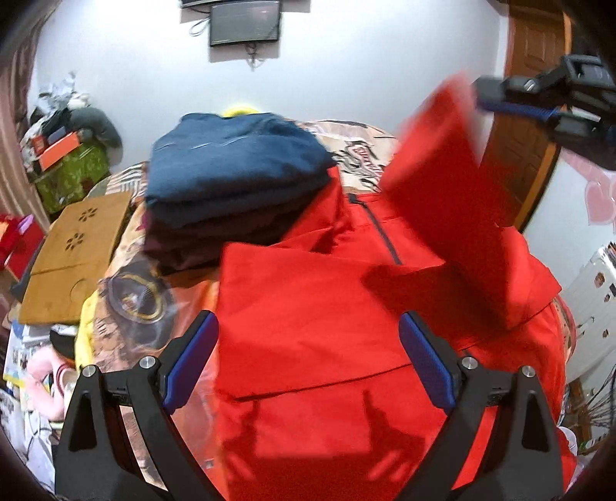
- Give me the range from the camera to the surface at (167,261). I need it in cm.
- 26.9 centimeters
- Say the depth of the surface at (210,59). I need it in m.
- 0.937 meters
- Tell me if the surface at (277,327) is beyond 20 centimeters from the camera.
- yes
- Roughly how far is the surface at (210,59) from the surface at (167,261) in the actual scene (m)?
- 1.341 meters
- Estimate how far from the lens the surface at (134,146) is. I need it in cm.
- 114.5 centimeters
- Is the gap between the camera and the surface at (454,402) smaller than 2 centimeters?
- no
